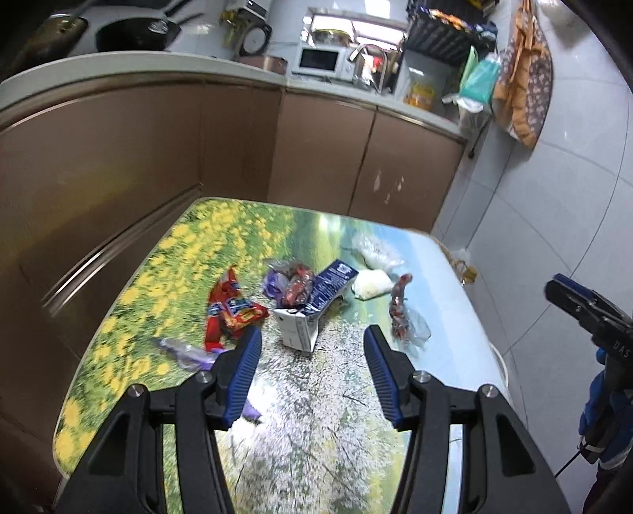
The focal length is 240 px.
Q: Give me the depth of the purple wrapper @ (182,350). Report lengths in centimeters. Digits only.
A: 21.4
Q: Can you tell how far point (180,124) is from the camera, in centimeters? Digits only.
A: 46.0
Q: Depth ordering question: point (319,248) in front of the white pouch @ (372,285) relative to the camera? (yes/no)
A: no
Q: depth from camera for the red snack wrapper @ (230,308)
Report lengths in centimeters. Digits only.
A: 25.3
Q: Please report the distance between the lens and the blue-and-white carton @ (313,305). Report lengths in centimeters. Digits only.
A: 27.8
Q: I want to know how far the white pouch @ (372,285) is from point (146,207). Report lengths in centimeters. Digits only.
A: 52.3
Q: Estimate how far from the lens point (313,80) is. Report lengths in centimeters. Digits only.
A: 126.8
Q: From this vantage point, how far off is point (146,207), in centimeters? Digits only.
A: 46.5
